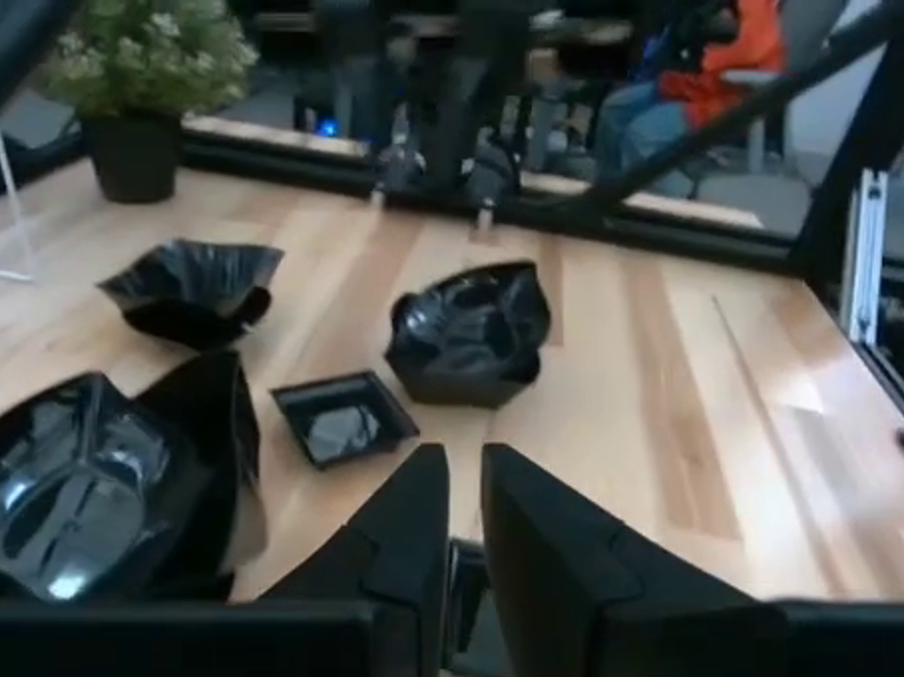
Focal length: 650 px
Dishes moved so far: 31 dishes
### For alignment with the wavy plate at <198, 289>, what lateral step should the arm take?
Left: 14.1 cm

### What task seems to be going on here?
A gripper seems to be picking up or sorting the black dishes on the wooden table.

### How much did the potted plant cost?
The photo can't show what the plant cost, so I can't tell.

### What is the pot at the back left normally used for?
It is normally used for holding a plant.

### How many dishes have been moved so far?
31 dishes

